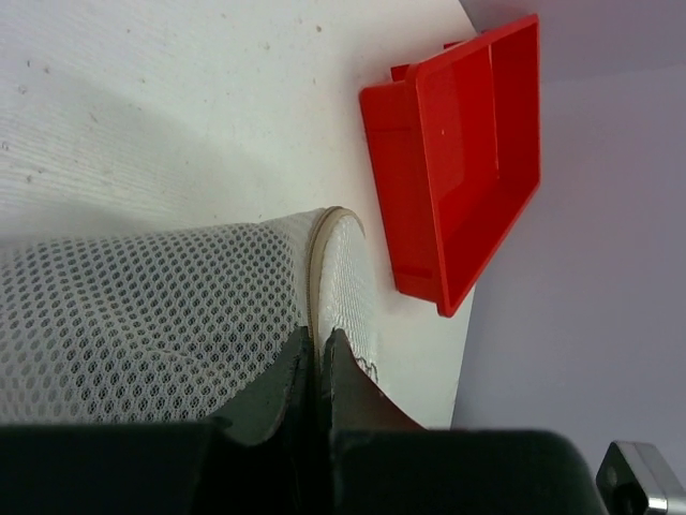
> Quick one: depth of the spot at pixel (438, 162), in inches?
about 24 inches
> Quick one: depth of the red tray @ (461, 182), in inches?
about 27 inches
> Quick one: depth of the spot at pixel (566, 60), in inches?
about 30 inches
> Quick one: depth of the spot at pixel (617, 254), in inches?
about 28 inches
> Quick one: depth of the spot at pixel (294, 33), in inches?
about 14 inches
